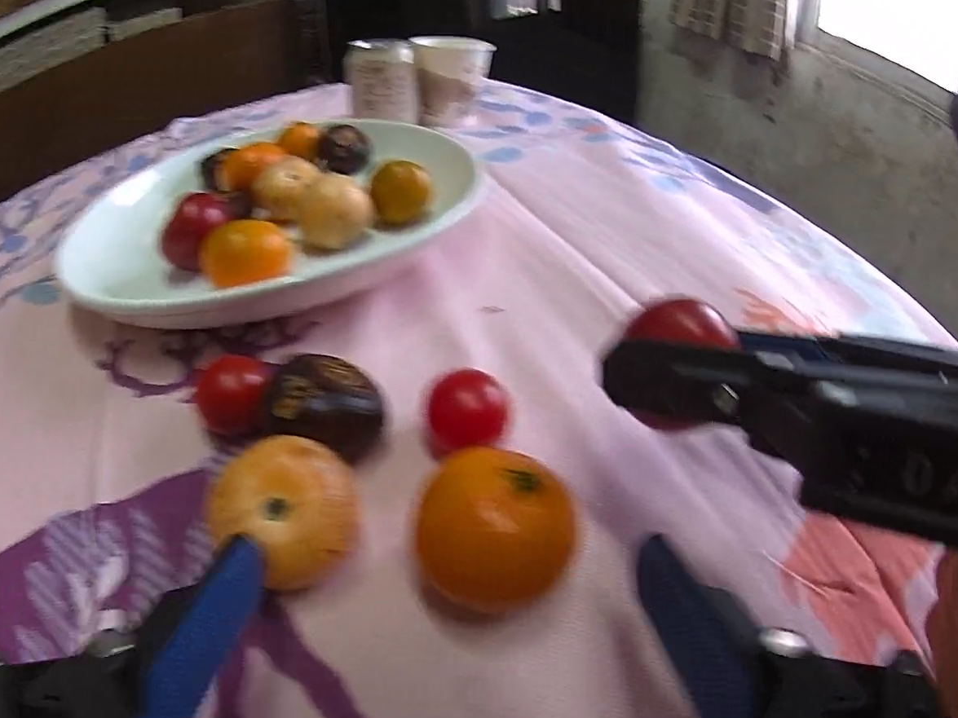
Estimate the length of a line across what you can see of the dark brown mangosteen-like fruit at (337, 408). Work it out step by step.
Actual size ≈ 4.1 cm
Opposite edges: (265, 387), (385, 422)
Size in the image = √((385 − 265)² + (422 − 387)²) = 125 px
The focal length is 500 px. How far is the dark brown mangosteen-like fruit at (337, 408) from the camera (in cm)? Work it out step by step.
Depth = focal length × actual size ÷ size in the image = 500 × 4.1 ÷ 125 = 16.4 cm
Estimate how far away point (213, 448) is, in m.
0.17
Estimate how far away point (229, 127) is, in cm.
44.6
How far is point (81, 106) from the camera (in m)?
0.73
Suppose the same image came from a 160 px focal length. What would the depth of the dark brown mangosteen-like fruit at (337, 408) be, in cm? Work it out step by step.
Depth = focal length × actual size ÷ size in the image = 160 × 4.1 ÷ 125 = 5.2 cm
